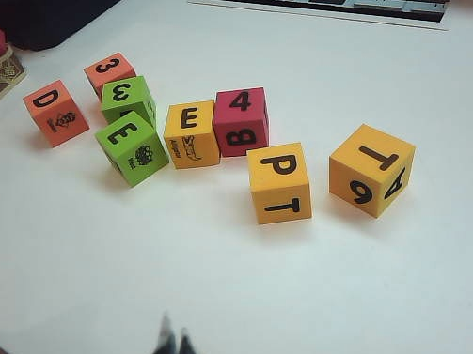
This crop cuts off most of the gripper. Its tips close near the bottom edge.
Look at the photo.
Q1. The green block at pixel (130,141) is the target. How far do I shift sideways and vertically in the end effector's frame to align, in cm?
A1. left: 8.6 and down: 11.6

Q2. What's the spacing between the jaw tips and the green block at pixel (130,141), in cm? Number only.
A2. 36.0

